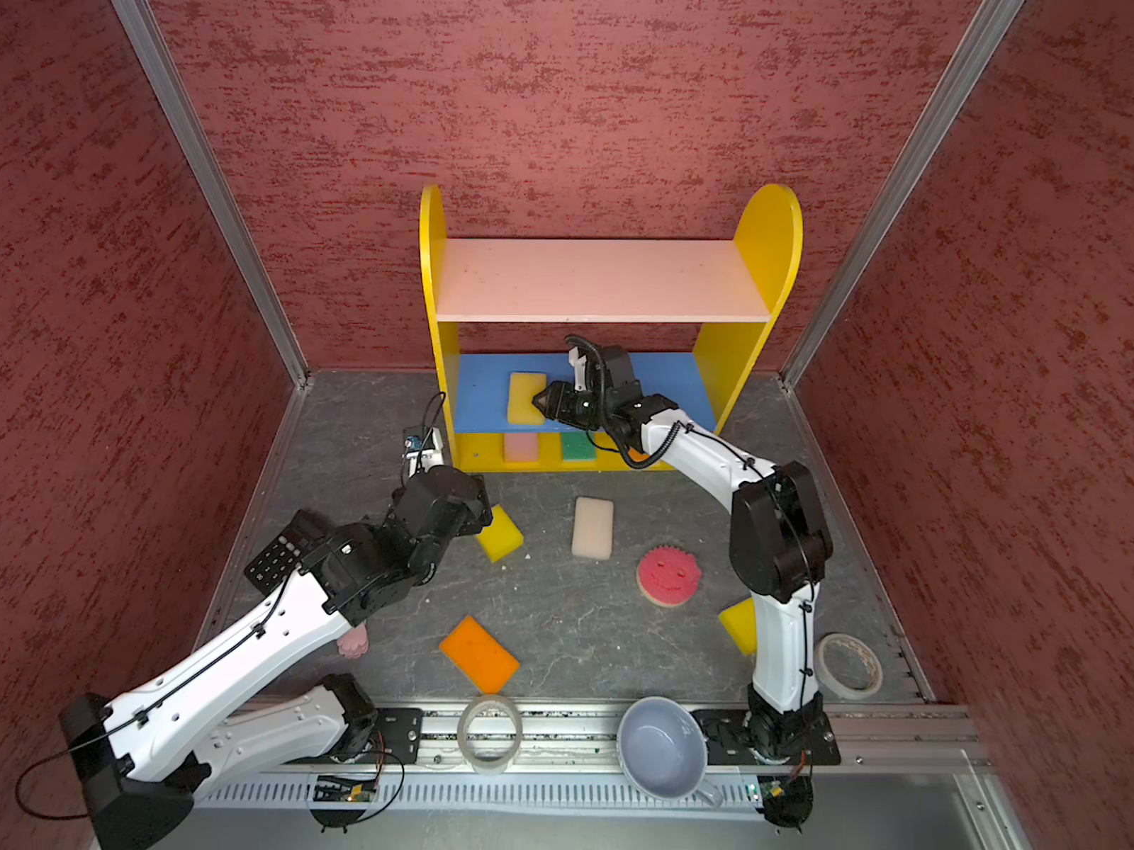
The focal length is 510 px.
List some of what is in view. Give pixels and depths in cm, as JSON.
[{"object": "beige masking tape roll", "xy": [843, 666], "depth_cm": 82.4}, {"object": "orange sponge", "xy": [468, 644], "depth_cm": 82.4}, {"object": "round pink smiley sponge", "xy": [668, 576], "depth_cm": 88.3}, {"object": "black calculator", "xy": [296, 534], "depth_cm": 93.9}, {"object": "beige white sponge", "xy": [593, 525], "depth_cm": 95.8}]
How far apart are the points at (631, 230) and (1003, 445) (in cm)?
66.9
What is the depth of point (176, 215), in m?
0.833
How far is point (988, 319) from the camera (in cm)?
74.8
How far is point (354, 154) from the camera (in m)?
0.874
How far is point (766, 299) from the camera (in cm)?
77.8
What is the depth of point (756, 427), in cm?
115.2
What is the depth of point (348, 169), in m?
0.892
